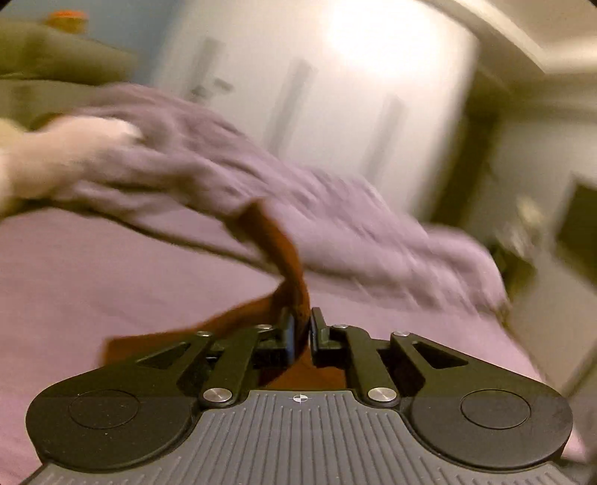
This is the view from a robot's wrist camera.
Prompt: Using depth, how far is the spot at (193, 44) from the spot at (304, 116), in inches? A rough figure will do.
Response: 47 inches.

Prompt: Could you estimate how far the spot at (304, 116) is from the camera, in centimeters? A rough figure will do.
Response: 203 centimeters.

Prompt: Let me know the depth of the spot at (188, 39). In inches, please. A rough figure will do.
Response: 69 inches.

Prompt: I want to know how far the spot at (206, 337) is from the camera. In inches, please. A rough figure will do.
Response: 3 inches.

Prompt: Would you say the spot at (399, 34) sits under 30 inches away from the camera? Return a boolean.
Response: False

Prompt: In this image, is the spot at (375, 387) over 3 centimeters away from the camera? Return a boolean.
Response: True

